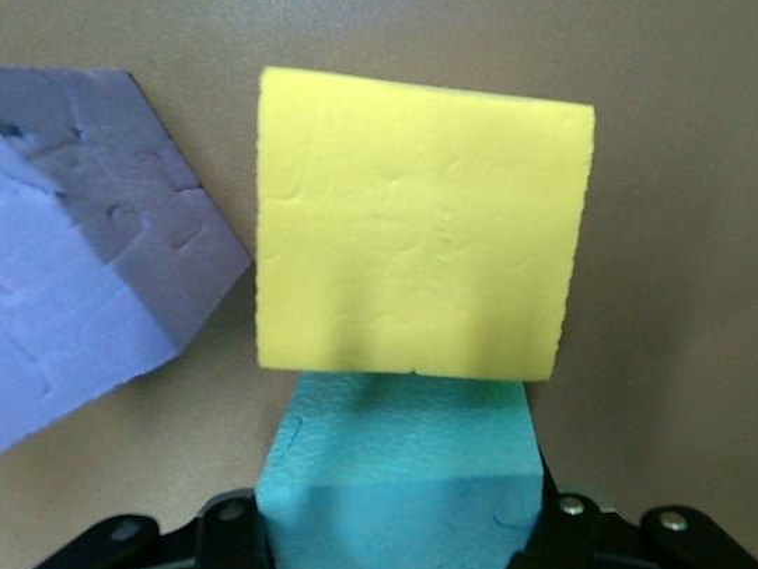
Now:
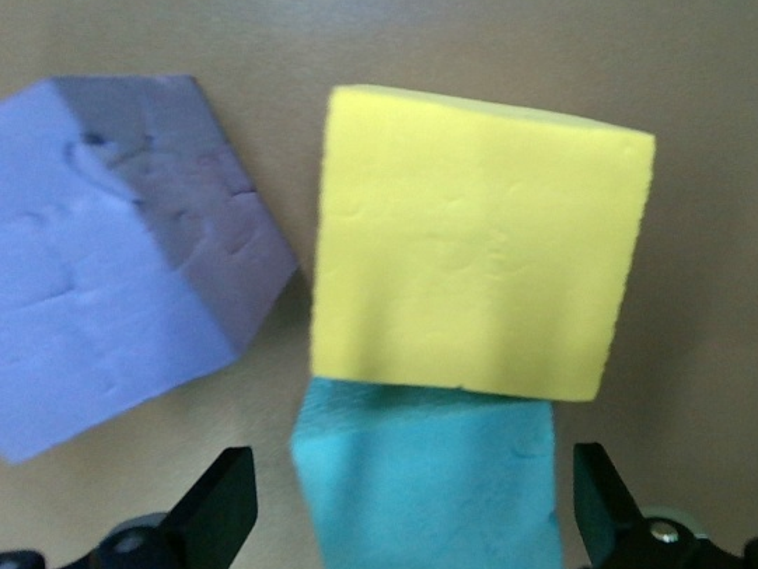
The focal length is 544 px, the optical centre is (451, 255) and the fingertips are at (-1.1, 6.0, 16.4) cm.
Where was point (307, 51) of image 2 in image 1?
[246, 41]
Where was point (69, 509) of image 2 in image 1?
[28, 530]
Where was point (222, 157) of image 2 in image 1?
[163, 153]
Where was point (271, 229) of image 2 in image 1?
[220, 224]
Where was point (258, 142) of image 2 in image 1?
[202, 137]
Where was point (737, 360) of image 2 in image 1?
[709, 345]
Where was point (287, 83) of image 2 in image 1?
[229, 75]
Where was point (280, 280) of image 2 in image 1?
[231, 276]
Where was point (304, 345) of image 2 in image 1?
[253, 338]
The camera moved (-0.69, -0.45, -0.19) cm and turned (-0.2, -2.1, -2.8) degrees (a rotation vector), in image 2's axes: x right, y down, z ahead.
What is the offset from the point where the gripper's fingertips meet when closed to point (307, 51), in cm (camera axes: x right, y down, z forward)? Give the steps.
Match in image 1: (246, 41)
Lens distortion: small
Without the rotation = (246, 41) rotated by (0.2, 2.1, 2.8) degrees = (279, 32)
Shift in x = 279 - 307 = -28 px
Pixels from centre = 279 - 451 = -172 px
Depth = (focal length * move right - pixels from centre * move ahead) / shift = (544 * (-0.69) - (-172) * (-0.19)) / (-28) = (-375.36 - 32.68) / (-28) = -408.04 / (-28) = 14.6 cm
Right of the camera = (x - centre x) * depth / focal length = (307 - 451) * 14.6 / 544 = -3.9 cm
Down from the camera = (y - centre y) * depth / focal length = (51 - 255) * 14.6 / 544 = -5.5 cm
From the fingertips = (right, down, depth) - fingertips = (-3.9, -5.5, 14.6) - (-1.1, 6.0, 16.4) = (-2.8, -11.5, -1.8) cm
Between the fingers? no
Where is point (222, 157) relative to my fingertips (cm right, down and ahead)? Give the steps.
Match in image 1: (163, 153)
Lens distortion: small
Without the rotation = (163, 153) rotated by (0.2, 2.1, 2.8) degrees = (193, 140)
Shift in x = 193 - 222 = -29 px
Pixels from centre = 193 - 451 = -258 px
Depth = (focal length * move right - pixels from centre * move ahead) / shift = (544 * (-0.69) - (-258) * (-0.19)) / (-29) = (-375.36 - 49.02) / (-29) = -424.38 / (-29) = 14.6 cm
Right of the camera = (x - centre x) * depth / focal length = (222 - 451) * 14.6 / 544 = -6.1 cm
Down from the camera = (y - centre y) * depth / focal length = (157 - 255) * 14.6 / 544 = -2.6 cm
From the fingertips = (right, down, depth) - fingertips = (-6.1, -2.6, 14.6) - (-1.1, 6.0, 16.4) = (-5.0, -8.6, -1.8) cm
Between the fingers? no
